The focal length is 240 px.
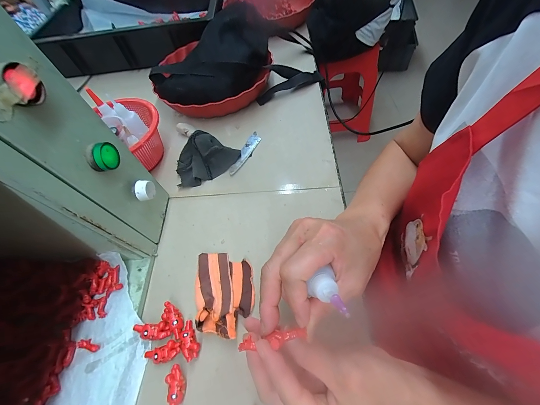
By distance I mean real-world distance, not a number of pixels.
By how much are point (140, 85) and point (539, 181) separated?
68.9 centimetres

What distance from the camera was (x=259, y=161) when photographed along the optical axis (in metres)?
0.41

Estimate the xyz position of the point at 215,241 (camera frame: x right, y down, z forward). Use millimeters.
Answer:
(-77, 55, 339)

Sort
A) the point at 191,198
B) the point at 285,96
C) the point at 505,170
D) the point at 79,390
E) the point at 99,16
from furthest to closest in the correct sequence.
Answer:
the point at 99,16 > the point at 285,96 > the point at 191,198 > the point at 79,390 > the point at 505,170

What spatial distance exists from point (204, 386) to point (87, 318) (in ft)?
0.52

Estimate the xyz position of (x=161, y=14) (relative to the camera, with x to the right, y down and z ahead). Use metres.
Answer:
(-0.329, -0.573, 0.725)

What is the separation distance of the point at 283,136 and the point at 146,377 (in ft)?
1.29

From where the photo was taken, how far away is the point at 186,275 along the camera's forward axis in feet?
1.05

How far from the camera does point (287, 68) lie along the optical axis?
47.7cm

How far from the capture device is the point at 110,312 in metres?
0.28

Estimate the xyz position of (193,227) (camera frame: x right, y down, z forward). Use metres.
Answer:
(-0.114, 0.036, 0.352)

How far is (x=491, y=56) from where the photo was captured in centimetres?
18.5

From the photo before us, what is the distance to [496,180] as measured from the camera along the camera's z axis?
0.18 m

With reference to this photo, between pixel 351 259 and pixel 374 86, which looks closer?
pixel 351 259

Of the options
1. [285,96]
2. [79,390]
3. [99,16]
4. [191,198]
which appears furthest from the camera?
[99,16]

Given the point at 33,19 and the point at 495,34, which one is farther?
the point at 33,19

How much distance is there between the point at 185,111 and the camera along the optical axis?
0.44 meters

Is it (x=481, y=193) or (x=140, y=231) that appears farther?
(x=140, y=231)

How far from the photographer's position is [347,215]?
0.25 meters

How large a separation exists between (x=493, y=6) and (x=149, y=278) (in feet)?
1.44

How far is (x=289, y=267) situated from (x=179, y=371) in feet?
0.62

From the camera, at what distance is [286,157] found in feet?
1.33

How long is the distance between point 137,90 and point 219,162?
0.36 m
